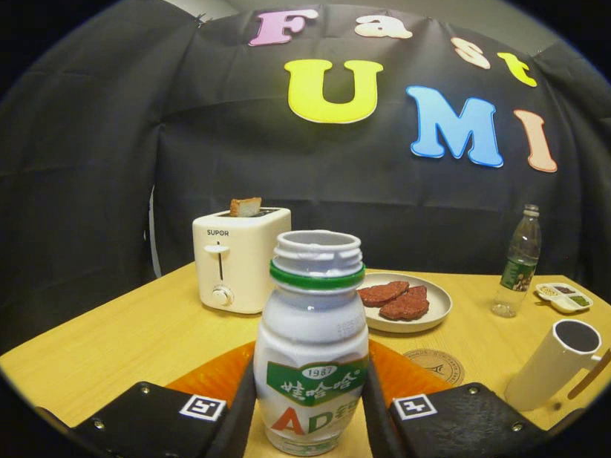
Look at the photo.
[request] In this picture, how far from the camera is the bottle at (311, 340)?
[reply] Estimated at 8.5 cm.
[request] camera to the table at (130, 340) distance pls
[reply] The depth is 23.6 cm.
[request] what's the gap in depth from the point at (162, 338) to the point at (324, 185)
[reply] Looks like 41.4 cm.
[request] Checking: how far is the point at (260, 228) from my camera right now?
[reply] I'd say 33.2 cm.
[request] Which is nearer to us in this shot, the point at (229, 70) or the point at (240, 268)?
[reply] The nearer one is the point at (240, 268).
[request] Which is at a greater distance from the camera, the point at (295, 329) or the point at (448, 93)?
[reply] The point at (448, 93) is the farther one.
